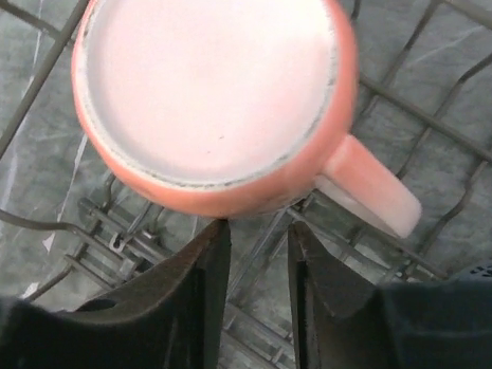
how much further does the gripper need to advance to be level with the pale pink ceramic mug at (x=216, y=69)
Along the gripper's pointing direction, the pale pink ceramic mug at (x=216, y=69) lies ahead of the fingertips by 0.5 inches.
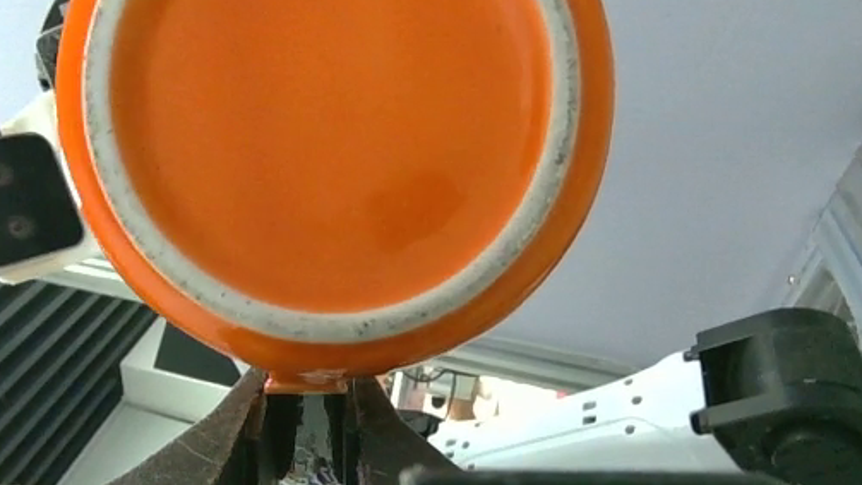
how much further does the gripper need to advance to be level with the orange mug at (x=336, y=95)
Along the gripper's pointing direction, the orange mug at (x=336, y=95) lies ahead of the fingertips by 0.3 inches.
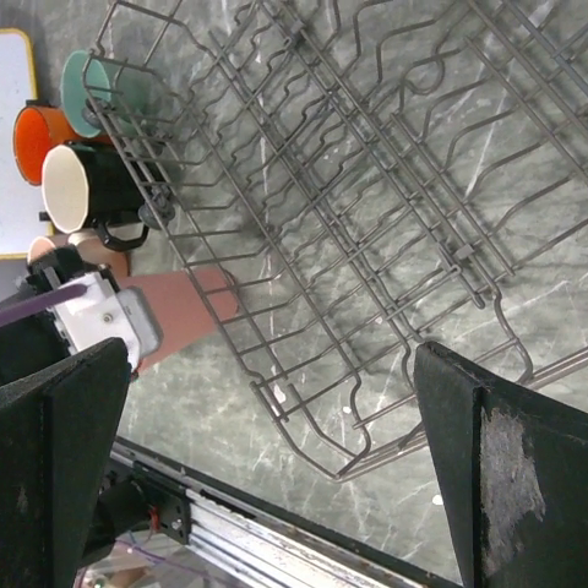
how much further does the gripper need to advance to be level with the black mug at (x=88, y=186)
Along the gripper's pointing direction, the black mug at (x=88, y=186) lies ahead of the fingertips by 10.8 inches.
